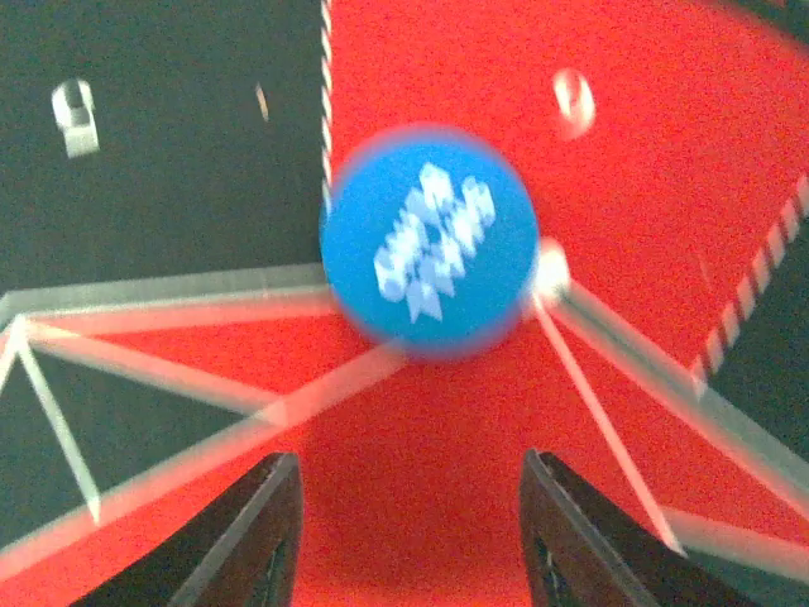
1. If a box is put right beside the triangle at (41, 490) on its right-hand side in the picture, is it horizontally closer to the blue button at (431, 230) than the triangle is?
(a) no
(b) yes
(b)
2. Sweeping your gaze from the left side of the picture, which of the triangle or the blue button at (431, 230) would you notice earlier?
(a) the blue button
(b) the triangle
(b)
